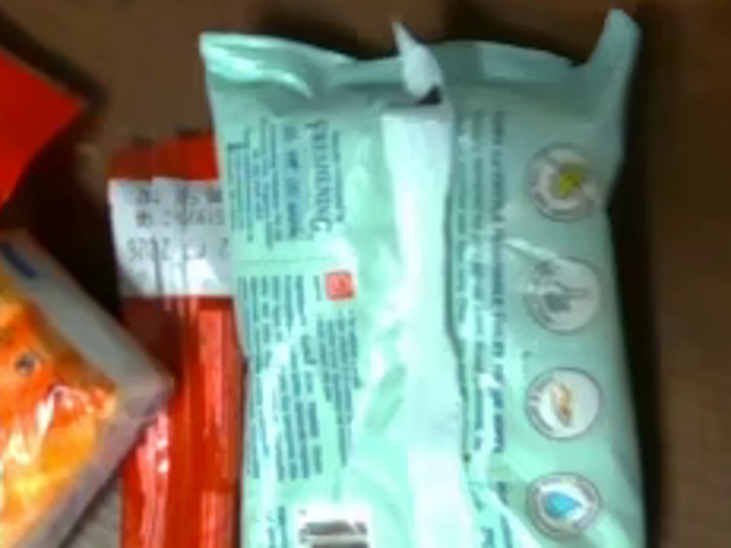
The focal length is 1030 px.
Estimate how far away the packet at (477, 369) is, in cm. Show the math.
Physical size: about 6.8 cm
Opposite edges: (247, 382), (620, 362)
Apparent size = sqrt((620 - 247)^2 + (382 - 362)^2) = 374 px
Distance = focal length * physical size / apparent size = 1030 * 6.8 / 374 = 18.7 cm
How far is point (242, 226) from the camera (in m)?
0.20
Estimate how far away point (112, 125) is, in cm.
22.6
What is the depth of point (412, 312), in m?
0.18
